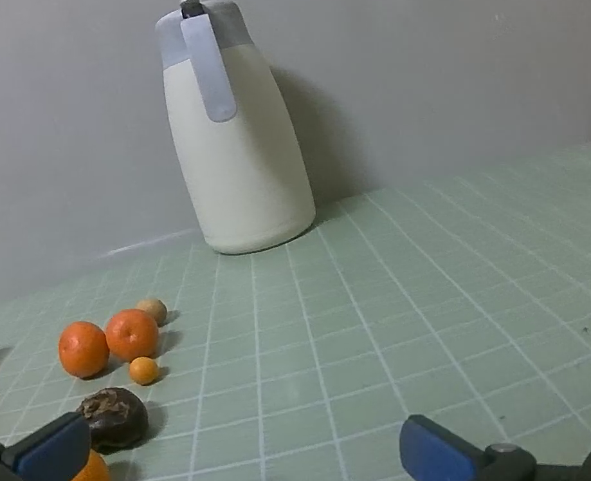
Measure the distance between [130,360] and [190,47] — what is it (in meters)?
0.282

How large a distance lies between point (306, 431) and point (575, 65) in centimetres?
67.1

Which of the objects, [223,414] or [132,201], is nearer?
[223,414]

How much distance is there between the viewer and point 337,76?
595 mm

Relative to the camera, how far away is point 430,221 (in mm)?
472

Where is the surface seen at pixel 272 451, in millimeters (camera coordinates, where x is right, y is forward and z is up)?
(-10, 223, -105)

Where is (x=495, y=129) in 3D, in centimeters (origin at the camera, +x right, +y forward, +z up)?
(28.2, 62.4, 16.1)

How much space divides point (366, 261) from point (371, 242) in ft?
0.133

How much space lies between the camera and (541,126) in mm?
625

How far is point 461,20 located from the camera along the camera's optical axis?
0.580m

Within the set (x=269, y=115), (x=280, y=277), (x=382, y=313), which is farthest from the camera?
(x=269, y=115)

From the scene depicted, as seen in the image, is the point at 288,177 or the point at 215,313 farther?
the point at 288,177

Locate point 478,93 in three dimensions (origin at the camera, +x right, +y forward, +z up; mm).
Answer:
(253, 609, 208)

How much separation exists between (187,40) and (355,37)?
25.7 cm

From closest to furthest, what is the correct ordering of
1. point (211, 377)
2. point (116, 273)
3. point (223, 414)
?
point (223, 414), point (211, 377), point (116, 273)

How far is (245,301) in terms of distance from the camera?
15.87 inches

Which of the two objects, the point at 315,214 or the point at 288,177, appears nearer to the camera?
the point at 288,177

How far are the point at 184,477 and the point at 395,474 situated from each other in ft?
0.347

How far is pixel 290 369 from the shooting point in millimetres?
292

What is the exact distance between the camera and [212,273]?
19.22 inches

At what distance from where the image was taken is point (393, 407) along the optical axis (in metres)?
0.233

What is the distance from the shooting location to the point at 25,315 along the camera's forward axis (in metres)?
0.523

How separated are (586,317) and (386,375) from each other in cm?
13.3
